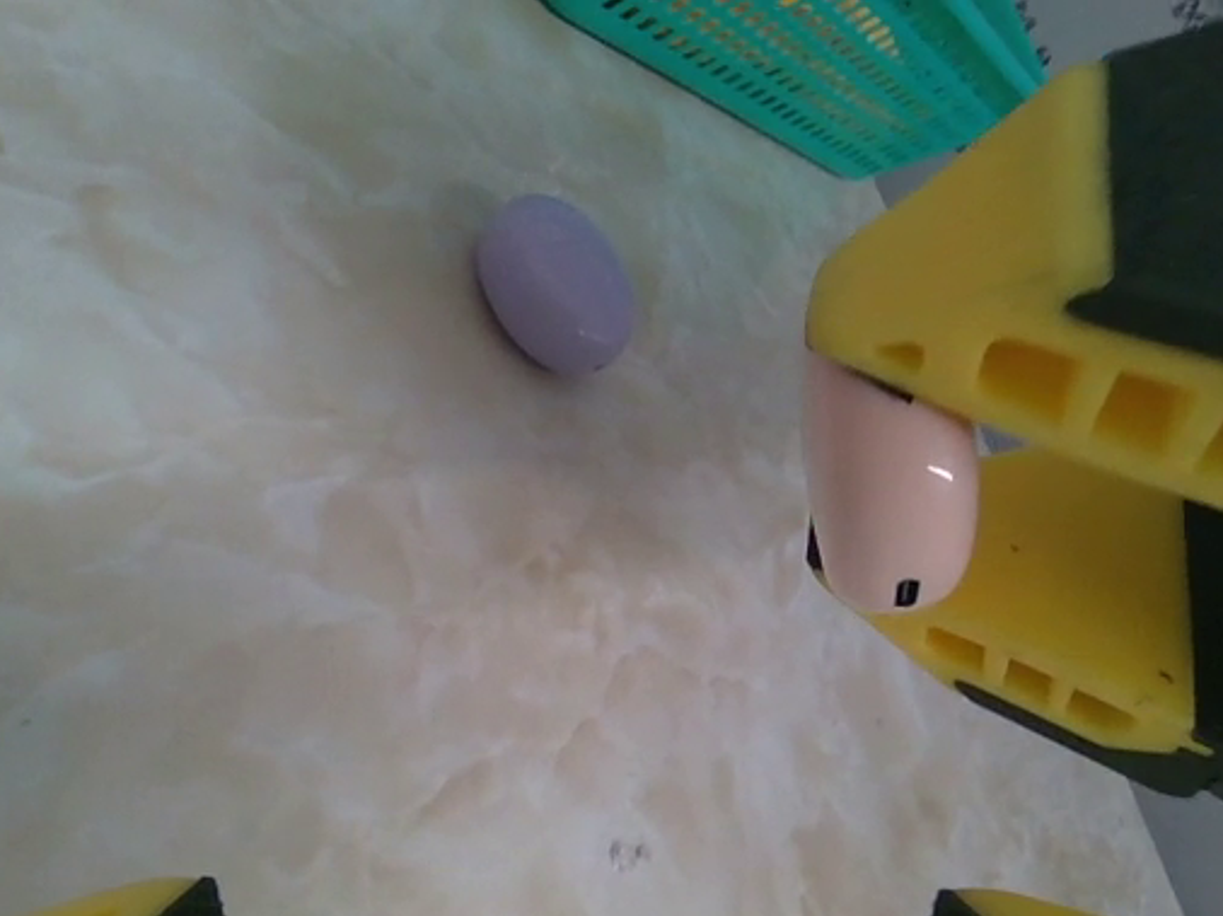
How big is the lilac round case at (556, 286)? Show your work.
Real size ≈ 4.8 cm
Edges: (510, 201), (600, 367)
Size in pixels = sqrt((600 - 510)^2 + (367 - 201)^2) = 189 px
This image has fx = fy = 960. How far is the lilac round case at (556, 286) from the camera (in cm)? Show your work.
Depth = focal length * real size / size in pixels = 960 * 4.8 / 189 = 24.4 cm
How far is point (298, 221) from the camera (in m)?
0.208
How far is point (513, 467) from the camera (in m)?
0.233
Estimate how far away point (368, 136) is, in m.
0.237
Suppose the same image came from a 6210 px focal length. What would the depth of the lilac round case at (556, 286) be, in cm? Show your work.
Depth = focal length * real size / size in pixels = 6210 * 4.8 / 189 = 157.7 cm
